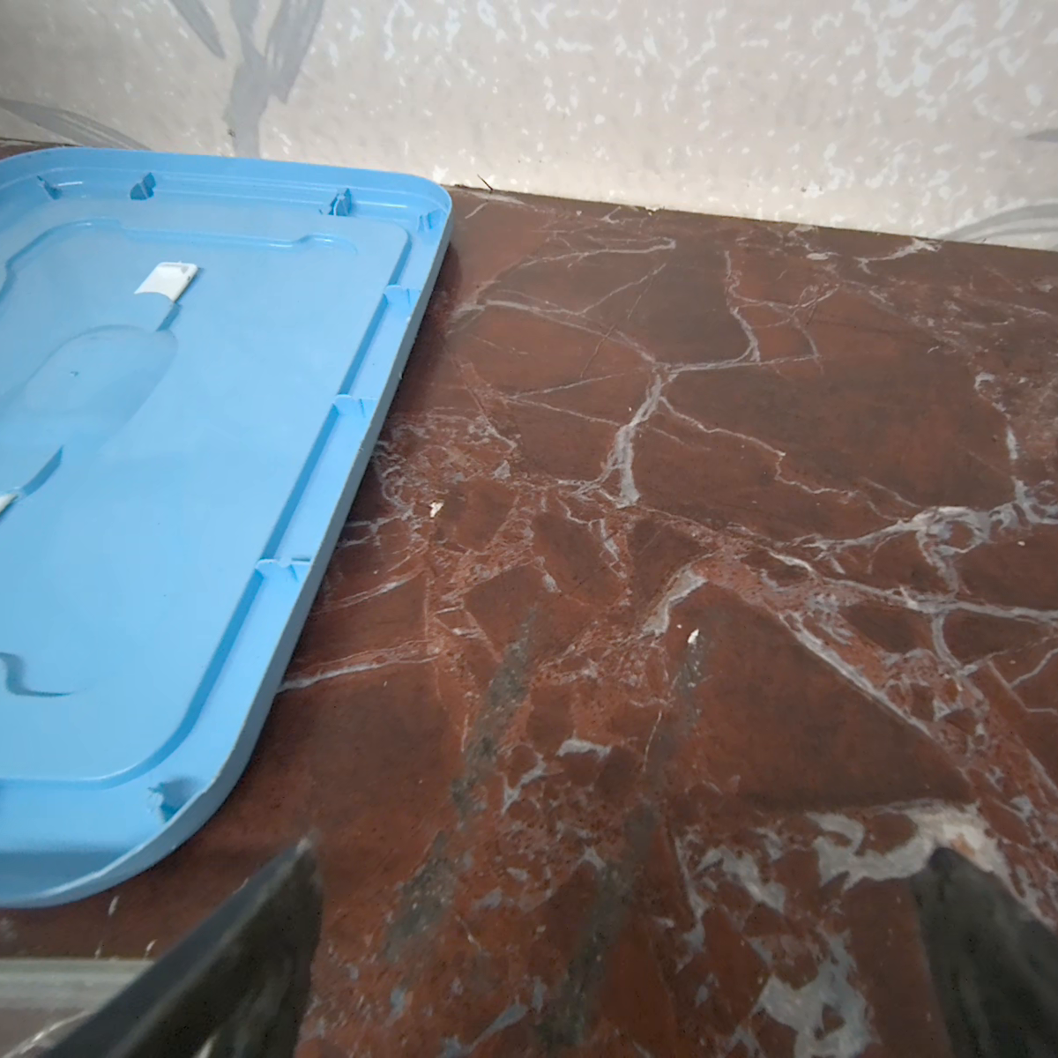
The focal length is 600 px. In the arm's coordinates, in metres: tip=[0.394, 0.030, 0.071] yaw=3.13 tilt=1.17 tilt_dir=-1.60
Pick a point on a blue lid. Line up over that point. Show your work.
Blue lid: pixel (96, 365)
Spot straight below the gripper: (591, 941)
Error right in the picture ≈ -0.205 m
Error up in the picture ≈ 0.187 m
Picture right, in the arm's axes = (cos(yaw), sin(yaw)) = (cos(3.13), sin(3.13)) = (-1.000, 0.012)
Picture up, in the arm's axes = (-sin(yaw), cos(yaw)) = (-0.012, -1.000)
Move = error right × picture right + error up × picture up = -0.205 × (-1.000, 0.012) + 0.187 × (-0.012, -1.000) = (0.203, -0.189) m
Target = tip + move = (0.394, 0.030) + (0.203, -0.189) = (0.597, -0.159) m
Distance to move = √(0.203² + (-0.189)²) = 0.277 m
Lined up already (within 0.02 m)? 0.277 ≥ 0.02, so no
